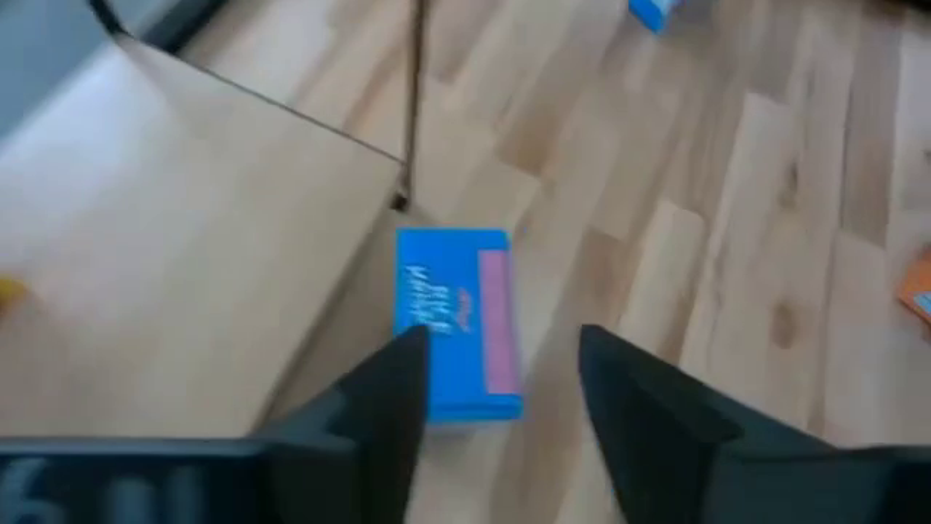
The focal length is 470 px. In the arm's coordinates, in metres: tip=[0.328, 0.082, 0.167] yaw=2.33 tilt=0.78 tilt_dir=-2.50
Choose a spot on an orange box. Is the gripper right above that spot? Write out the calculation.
Orange box: at (909, 288)
Spot straight below the gripper: (480, 390)
Error right in the image ≈ 0.334 m
Error up in the image ≈ 0.098 m
Image right, in the arm's axes = (cos(yaw), sin(yaw)) = (cos(2.33), sin(2.33)) = (-0.688, 0.725)
Image up, in the arm's axes = (-sin(yaw), cos(yaw)) = (-0.725, -0.688)
Move = error right × image right + error up × image up = 0.334 × (-0.688, 0.725) + 0.098 × (-0.725, -0.688) = (-0.301, 0.175) m
Target = tip + move = (0.328, 0.082) + (-0.301, 0.175) = (0.027, 0.257) m
Length of the move = √((-0.301)² + 0.175²) = 0.348 m
Lined up (within 0.02 m)? 0.348 ≥ 0.02, so no
